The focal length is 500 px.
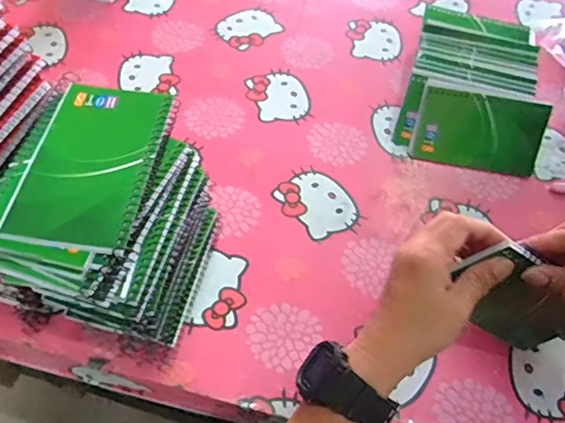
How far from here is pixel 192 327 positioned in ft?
1.503

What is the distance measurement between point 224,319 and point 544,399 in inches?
11.33

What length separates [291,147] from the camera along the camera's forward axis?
573 mm

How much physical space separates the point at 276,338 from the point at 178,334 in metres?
0.088

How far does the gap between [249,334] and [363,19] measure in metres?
0.463

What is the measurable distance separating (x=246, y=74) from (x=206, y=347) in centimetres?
34.3

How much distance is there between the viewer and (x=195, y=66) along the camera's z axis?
628 mm

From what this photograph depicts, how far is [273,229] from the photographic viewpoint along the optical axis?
1.686ft

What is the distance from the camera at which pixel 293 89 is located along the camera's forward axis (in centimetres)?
61.7

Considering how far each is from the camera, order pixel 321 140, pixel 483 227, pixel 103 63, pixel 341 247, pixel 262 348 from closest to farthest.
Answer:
pixel 483 227 → pixel 262 348 → pixel 341 247 → pixel 321 140 → pixel 103 63

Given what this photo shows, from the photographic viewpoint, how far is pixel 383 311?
335mm

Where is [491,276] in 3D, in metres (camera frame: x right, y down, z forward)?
(0.142, 0.045, 0.342)

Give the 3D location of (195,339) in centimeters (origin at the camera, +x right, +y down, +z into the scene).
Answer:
(-7.9, 11.6, 45.3)

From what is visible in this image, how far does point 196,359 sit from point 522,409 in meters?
0.284

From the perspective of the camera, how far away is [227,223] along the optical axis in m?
0.516

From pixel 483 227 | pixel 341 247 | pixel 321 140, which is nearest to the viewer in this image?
pixel 483 227

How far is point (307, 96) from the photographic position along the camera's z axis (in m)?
0.610

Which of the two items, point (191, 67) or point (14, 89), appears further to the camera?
point (191, 67)

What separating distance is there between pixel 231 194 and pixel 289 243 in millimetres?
86

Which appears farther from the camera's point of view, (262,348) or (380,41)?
(380,41)

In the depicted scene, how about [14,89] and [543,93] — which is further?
[543,93]

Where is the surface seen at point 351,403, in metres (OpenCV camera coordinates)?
(0.044, 0.122, 0.319)

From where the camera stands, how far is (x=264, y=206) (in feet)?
1.733
